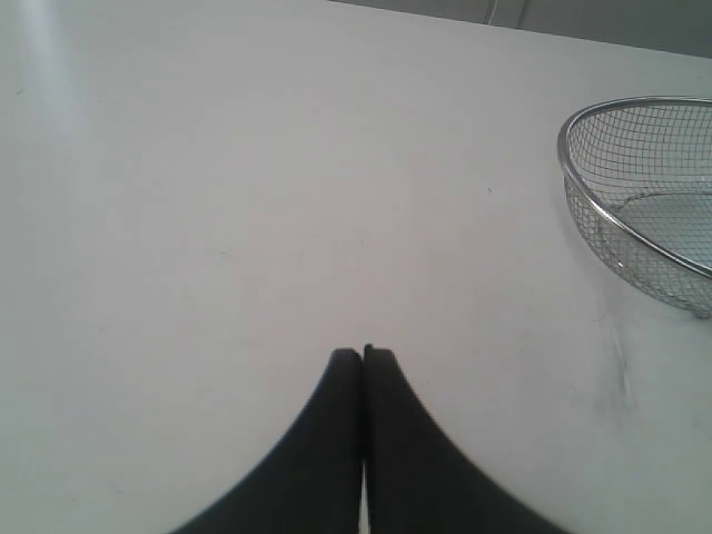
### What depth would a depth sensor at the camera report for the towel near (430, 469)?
I can't spot any towel.

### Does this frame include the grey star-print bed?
No.

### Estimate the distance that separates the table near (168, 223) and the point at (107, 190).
5 cm.

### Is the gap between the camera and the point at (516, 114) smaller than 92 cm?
Yes.

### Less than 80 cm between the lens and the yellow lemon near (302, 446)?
This photo doesn't show any yellow lemon.

